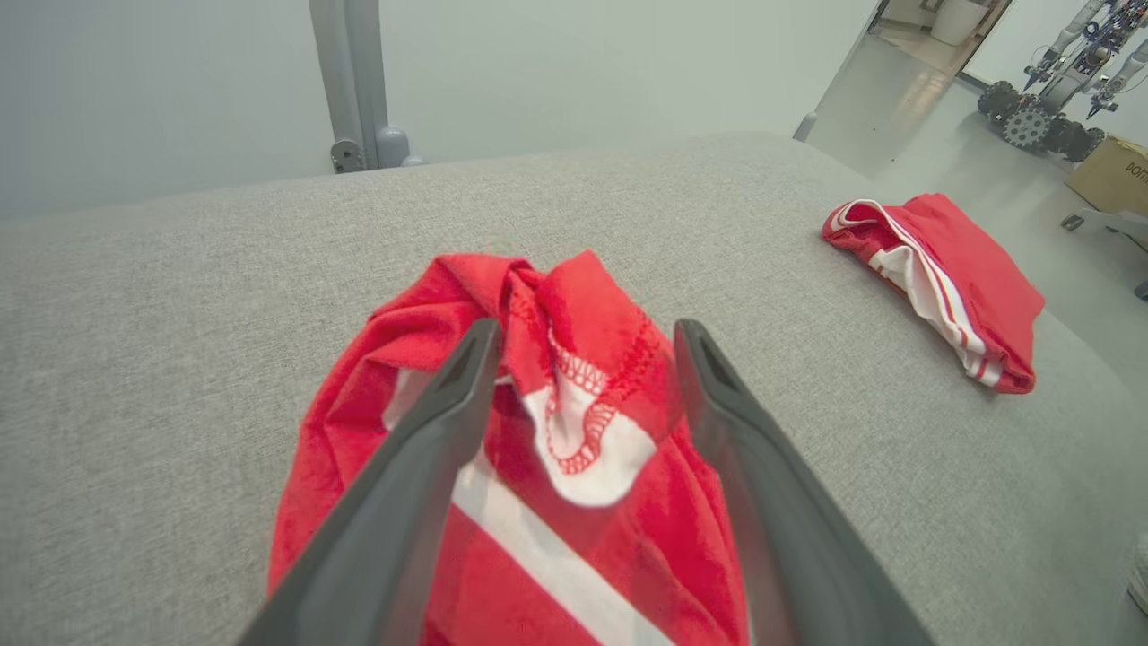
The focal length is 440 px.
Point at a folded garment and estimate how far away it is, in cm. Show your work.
Position in the image: (941, 278)
Endpoints: (867, 200), (1032, 357)
Span in the image = √((1032 - 867)² + (357 - 200)²) = 228 px
Physical span ≈ 15.1 cm
Distance from the camera = focal length × physical span / span in the image = 440 × 15.1 / 228 = 29.1 cm
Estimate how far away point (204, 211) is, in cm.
25.7
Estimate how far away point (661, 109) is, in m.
0.79
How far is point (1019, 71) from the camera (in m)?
2.71
